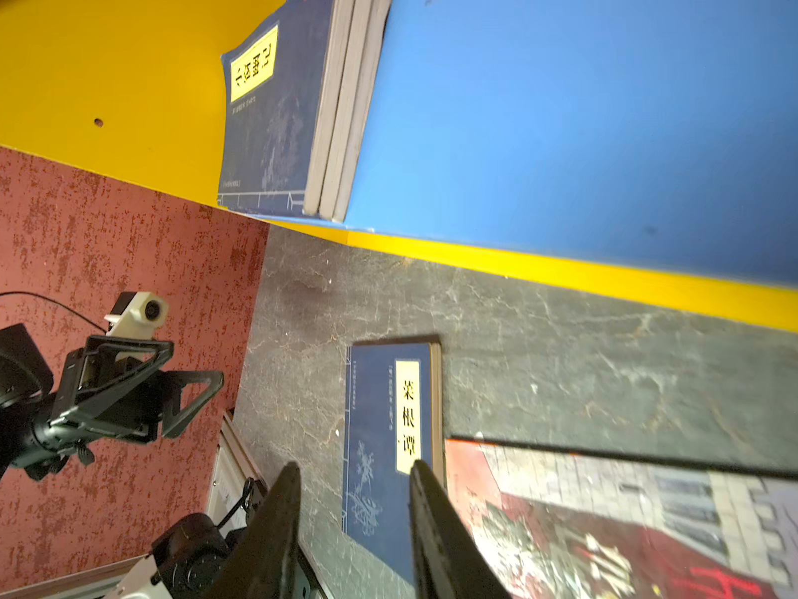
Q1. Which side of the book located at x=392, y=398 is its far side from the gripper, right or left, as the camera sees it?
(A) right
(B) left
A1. (A)

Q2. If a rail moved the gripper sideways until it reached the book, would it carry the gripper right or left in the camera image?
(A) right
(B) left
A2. (A)

